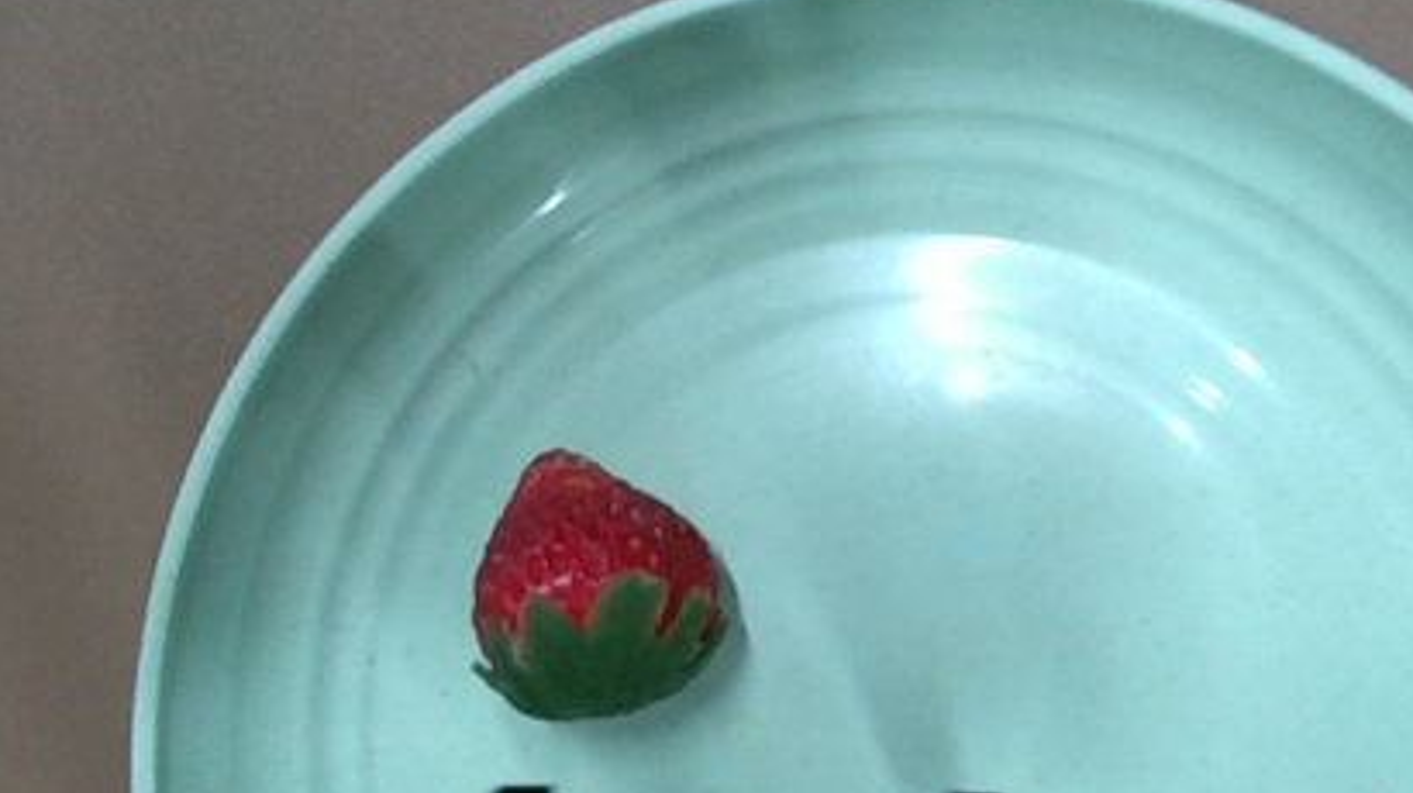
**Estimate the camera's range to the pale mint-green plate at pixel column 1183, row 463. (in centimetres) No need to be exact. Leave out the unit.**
18

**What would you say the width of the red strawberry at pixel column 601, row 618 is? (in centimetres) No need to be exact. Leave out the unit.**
3

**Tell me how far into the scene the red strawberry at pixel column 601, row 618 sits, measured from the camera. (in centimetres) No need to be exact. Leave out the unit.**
16

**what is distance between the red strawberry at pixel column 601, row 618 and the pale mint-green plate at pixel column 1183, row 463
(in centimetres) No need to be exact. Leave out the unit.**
8

